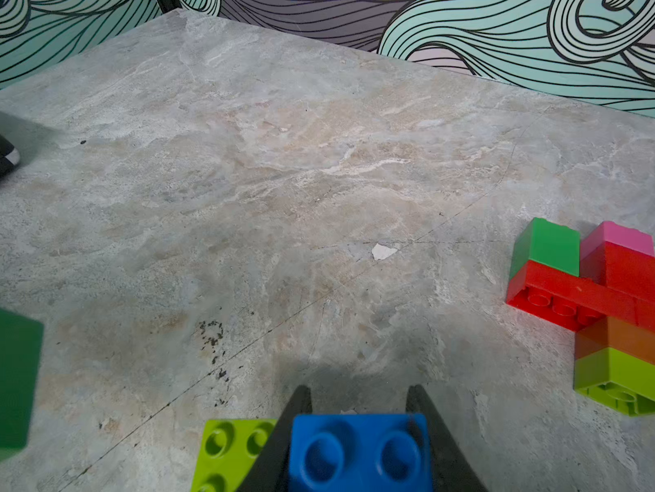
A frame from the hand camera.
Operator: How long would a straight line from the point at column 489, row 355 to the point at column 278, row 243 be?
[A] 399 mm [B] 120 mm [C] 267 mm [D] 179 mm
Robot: [D] 179 mm
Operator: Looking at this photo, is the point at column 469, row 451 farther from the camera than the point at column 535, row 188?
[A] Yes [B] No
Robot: [B] No
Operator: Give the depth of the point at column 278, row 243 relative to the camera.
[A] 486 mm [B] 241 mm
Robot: [B] 241 mm
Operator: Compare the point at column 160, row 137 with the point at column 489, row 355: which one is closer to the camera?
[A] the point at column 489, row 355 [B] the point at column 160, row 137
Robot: [A] the point at column 489, row 355
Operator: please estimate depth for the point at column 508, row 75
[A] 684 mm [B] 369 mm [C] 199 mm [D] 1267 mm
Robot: [B] 369 mm
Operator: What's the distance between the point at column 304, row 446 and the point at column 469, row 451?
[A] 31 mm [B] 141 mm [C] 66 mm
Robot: [B] 141 mm
